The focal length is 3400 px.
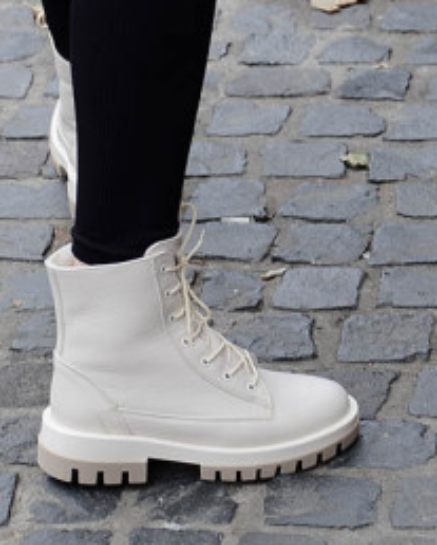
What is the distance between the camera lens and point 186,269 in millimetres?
5324

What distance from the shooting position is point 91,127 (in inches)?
167

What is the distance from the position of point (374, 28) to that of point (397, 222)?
115cm

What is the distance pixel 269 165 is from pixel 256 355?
2.92ft

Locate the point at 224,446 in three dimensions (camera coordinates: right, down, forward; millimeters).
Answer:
(8, 230, 4511)

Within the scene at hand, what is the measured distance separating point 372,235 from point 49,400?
2.82ft

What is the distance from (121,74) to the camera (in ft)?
13.6

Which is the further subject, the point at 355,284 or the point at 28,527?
the point at 355,284

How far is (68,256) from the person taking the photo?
444 cm

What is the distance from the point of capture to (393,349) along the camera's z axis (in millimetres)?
4955

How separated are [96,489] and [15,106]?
5.73 ft

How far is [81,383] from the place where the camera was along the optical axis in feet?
14.7

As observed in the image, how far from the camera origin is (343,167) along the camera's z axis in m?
5.77

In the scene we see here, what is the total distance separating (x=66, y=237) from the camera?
5461mm

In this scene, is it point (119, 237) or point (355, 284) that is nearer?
point (119, 237)

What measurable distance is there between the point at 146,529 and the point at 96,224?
0.40 meters

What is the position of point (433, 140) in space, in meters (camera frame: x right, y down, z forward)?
(0.37, -0.23, 5.87)

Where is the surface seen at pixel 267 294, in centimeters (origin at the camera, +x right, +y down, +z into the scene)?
(7, 3, 521)

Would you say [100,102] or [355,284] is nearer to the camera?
[100,102]

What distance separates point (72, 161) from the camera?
5.54 m

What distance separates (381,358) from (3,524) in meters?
0.77
